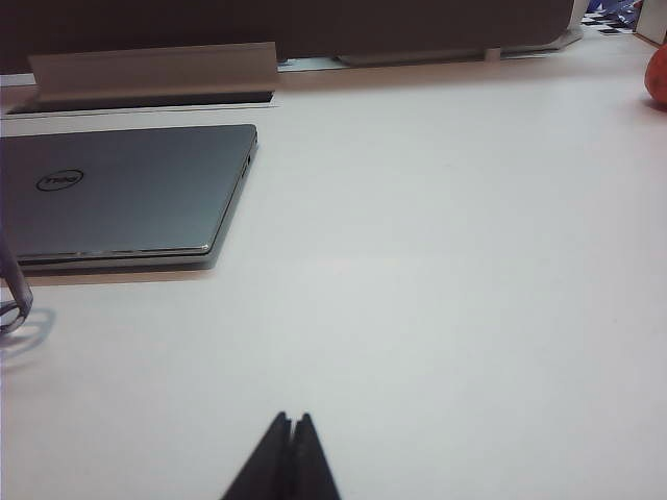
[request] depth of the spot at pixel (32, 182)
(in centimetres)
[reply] 43.2 centimeters
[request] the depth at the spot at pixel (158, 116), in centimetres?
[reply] 61.5 centimeters
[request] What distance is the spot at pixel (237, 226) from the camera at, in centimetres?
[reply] 39.1 centimeters
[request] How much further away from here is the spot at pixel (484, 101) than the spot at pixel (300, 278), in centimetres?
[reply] 25.1 centimeters
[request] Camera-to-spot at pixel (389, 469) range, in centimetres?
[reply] 21.7 centimeters
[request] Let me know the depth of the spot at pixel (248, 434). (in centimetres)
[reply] 23.6 centimeters
